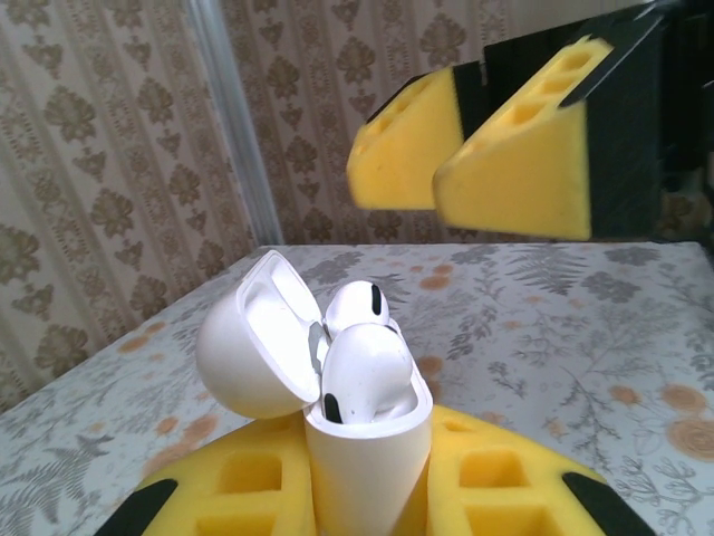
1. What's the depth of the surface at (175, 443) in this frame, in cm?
38.6cm.
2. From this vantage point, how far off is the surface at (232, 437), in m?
0.077m.
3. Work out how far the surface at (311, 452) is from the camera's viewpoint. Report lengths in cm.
6.9cm.
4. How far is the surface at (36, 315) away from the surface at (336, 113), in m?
0.523m.
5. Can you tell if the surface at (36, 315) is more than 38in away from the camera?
No.
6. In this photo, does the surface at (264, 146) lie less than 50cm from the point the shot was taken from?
No.
